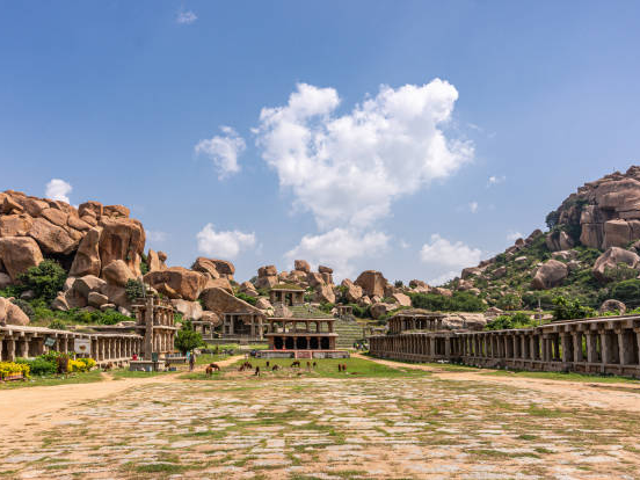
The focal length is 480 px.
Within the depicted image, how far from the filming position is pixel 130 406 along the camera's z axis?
1433 centimetres

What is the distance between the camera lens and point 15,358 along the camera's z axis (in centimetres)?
2948

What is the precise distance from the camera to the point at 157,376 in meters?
30.6

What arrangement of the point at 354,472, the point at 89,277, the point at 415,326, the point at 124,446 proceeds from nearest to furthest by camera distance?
the point at 354,472 → the point at 124,446 → the point at 415,326 → the point at 89,277

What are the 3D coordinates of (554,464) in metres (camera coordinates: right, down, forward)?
(3.09, 2.95, 6.34)

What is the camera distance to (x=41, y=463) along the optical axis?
23.1 feet

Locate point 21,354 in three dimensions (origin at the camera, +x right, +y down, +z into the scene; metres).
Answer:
(-21.10, 8.09, 34.29)

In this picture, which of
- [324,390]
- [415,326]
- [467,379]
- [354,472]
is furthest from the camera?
[415,326]

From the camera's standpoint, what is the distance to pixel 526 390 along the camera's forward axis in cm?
1762

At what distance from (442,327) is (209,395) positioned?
193 feet

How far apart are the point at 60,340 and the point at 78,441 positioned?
3380 cm

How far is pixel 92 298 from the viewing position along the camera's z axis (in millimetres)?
76115

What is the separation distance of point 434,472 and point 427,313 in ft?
178

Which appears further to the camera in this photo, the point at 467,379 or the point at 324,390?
the point at 467,379

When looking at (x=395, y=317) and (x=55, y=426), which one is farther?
(x=395, y=317)

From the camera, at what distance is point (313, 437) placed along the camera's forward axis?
854 centimetres

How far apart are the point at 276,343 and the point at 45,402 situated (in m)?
43.4

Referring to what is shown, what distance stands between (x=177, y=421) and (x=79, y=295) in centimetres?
7580

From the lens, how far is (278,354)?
52.1m

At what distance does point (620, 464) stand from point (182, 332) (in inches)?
1682

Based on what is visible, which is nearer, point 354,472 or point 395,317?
point 354,472

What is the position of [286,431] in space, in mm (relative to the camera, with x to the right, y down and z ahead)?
(-626, 3652, 9198)

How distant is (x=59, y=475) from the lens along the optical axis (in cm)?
622
